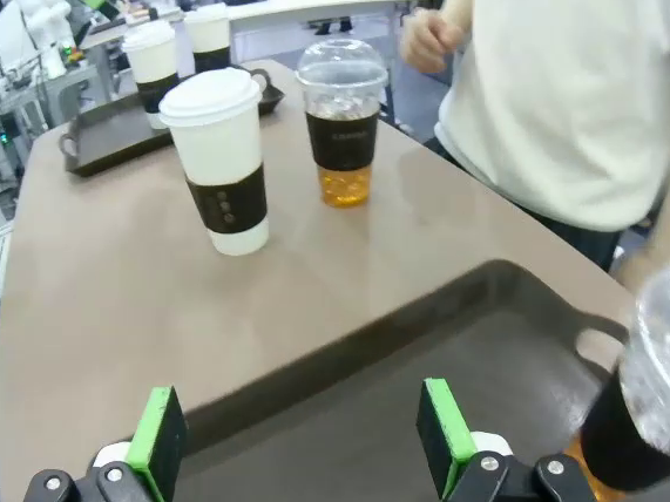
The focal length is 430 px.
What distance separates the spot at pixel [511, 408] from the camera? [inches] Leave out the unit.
10.9

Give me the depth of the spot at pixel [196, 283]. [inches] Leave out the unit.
15.6

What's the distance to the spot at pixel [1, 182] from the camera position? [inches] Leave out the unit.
91.3

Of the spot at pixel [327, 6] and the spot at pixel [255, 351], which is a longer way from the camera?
spot at pixel [327, 6]

